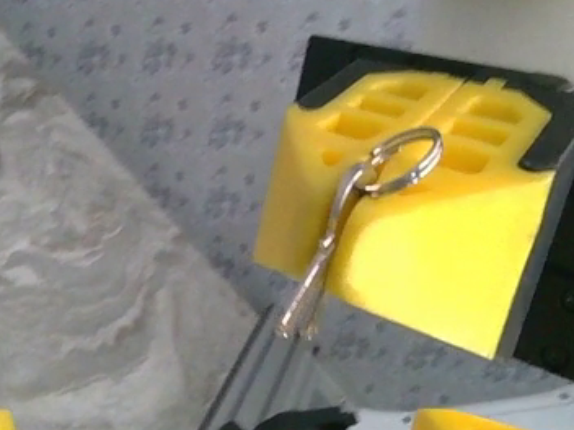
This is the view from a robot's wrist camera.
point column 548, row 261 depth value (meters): 0.163
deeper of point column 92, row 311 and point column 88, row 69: point column 88, row 69
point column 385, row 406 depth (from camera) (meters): 0.806
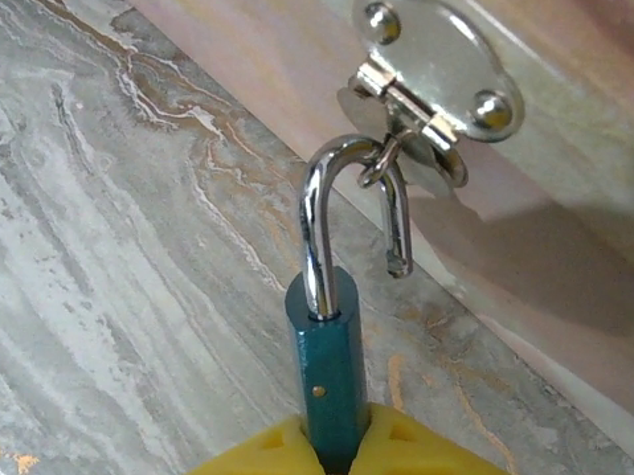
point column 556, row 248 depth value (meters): 0.075
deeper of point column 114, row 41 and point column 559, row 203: point column 114, row 41
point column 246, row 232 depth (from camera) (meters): 0.130
